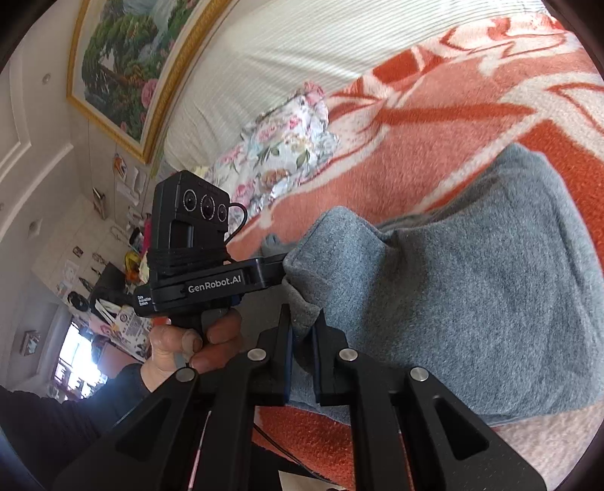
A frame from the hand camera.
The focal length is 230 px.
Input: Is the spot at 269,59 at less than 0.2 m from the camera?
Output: no
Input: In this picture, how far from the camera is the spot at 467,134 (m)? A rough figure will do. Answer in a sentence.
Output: The range from the camera to the spot at 467,134 is 0.20 m.
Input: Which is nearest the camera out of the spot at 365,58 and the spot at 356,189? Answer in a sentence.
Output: Of the spot at 365,58 and the spot at 356,189, the lower depth value goes to the spot at 356,189.
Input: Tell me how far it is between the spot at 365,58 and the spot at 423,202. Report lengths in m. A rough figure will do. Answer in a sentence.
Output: The 3D distance between the spot at 365,58 and the spot at 423,202 comes to 0.45 m.
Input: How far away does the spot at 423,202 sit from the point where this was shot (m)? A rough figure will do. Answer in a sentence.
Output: The estimated depth of the spot at 423,202 from the camera is 0.22 m.
